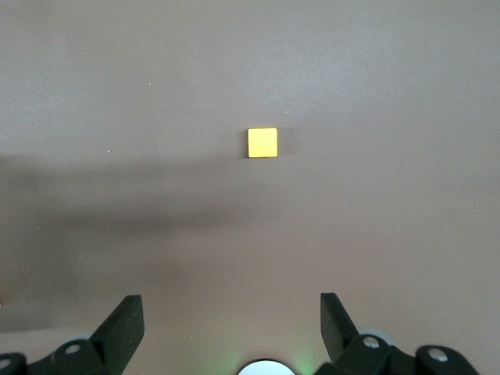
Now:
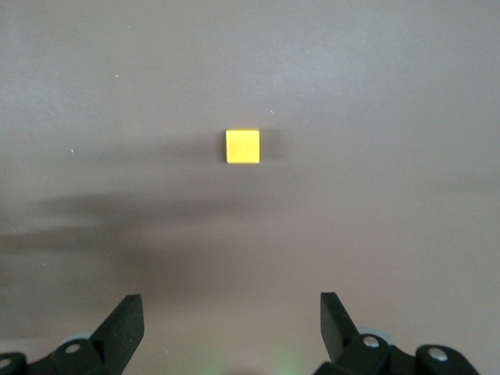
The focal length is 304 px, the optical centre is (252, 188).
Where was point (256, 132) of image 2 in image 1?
[274, 129]
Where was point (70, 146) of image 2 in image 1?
[107, 147]
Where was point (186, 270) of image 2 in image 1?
[210, 259]
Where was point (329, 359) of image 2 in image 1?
on the gripper
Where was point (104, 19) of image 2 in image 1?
[140, 36]
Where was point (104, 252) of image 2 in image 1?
[134, 244]
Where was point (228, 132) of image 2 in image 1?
[250, 130]
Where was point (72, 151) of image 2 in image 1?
[108, 151]
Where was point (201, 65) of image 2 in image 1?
[224, 73]
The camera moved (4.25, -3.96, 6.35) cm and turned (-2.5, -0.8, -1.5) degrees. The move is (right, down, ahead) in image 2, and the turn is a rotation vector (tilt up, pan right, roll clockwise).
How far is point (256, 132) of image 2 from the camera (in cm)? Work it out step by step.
Match in image 1: (274, 129)
Lens distortion: small
Corrected for the turn = (274, 129) rotated by (2.5, 0.8, 1.5) degrees = (280, 116)
Shift in x = 280 - 256 = 24 px
Pixels from centre = 280 - 252 = 28 px
Depth = (focal length × move right - pixels from centre × move ahead) / shift = (304 × 4.25 - 28 × 6.35) / 24 = (1292 - 177.8) / 24 = 1114.2 / 24 = 46.4 cm
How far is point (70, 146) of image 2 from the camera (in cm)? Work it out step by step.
Match in image 1: (107, 147)
Lens distortion: small
Corrected for the turn = (107, 147) rotated by (2.5, 0.8, 1.5) degrees = (112, 130)
Shift in x = 112 - 70 = 42 px
Pixels from centre = 112 - 252 = -140 px
Depth = (focal length × move right - pixels from centre × move ahead) / shift = (304 × 4.25 - (-140) × 6.35) / 42 = (1292 - (-889)) / 42 = 2181 / 42 = 51.9 cm
